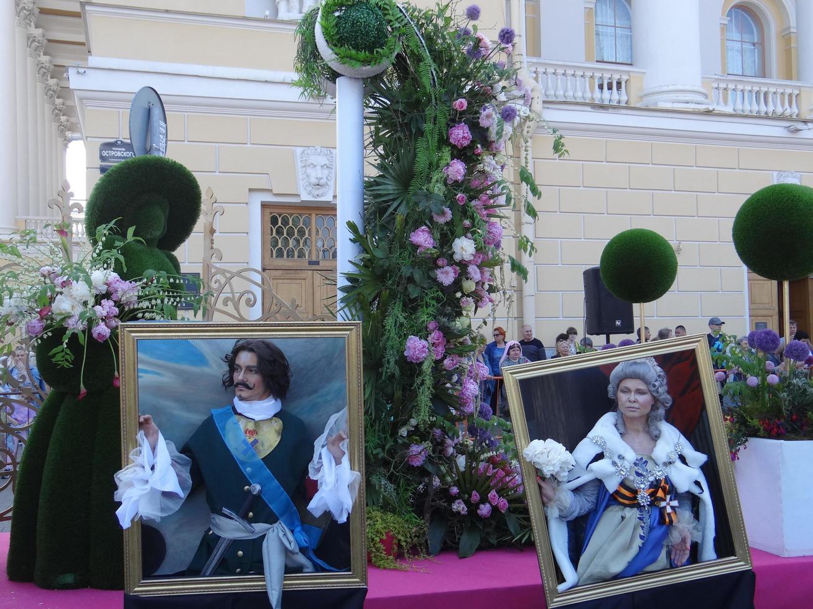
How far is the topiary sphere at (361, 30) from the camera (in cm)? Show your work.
Opposite edges: (361, 0), (361, 52)
Actual size ≈ 26.5 cm
Apparent size = 52 − 0 = 52 px
Focal length ≈ 800 px
Distance from the camera = focal length × actual size / apparent size = 800 × 26.5 / 52 = 407.7 cm
